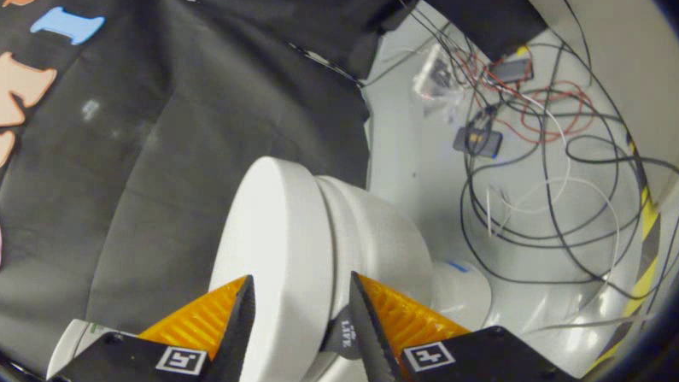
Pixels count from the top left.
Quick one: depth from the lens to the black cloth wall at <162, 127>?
Roughly 63.4cm
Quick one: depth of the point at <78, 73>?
Roughly 45.3cm
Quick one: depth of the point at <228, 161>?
Roughly 73.4cm
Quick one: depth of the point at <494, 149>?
Roughly 45.8cm
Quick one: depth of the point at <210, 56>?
Roughly 73.6cm
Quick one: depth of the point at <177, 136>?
Roughly 65.6cm
